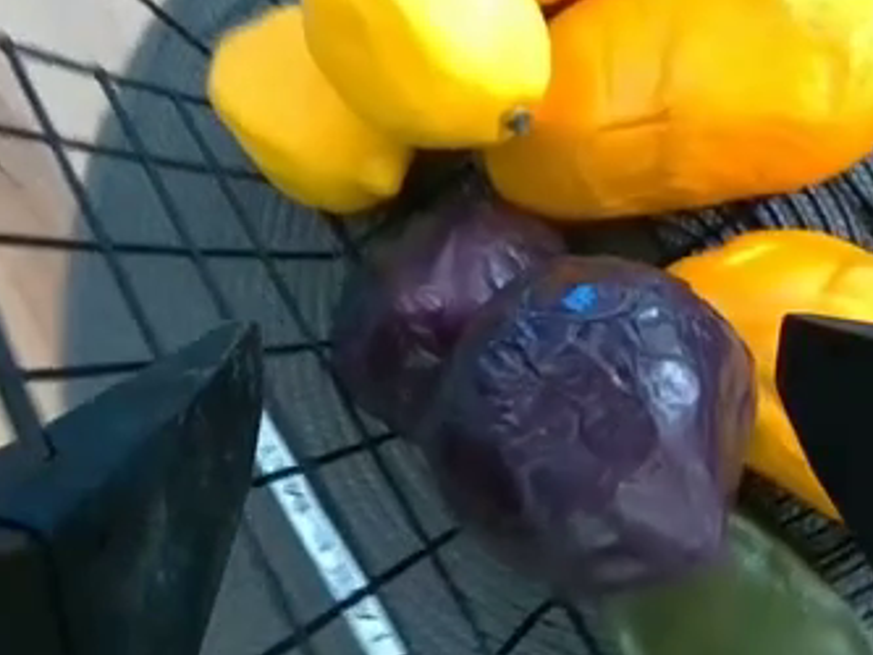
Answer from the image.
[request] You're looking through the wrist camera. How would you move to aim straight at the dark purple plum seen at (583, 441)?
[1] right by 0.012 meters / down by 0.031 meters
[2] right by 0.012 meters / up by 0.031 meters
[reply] 1
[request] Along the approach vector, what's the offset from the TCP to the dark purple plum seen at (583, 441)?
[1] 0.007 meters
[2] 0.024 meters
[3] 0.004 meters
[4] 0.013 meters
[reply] 2
